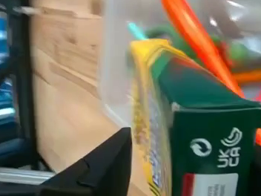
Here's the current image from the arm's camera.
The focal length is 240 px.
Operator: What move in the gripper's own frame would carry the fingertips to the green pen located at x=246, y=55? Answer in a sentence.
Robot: I'd say 4.5cm right, 2.8cm up and 4.7cm forward.
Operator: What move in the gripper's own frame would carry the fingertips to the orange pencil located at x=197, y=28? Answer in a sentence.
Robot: I'd say 1.7cm right, 4.2cm up and 6.2cm forward.
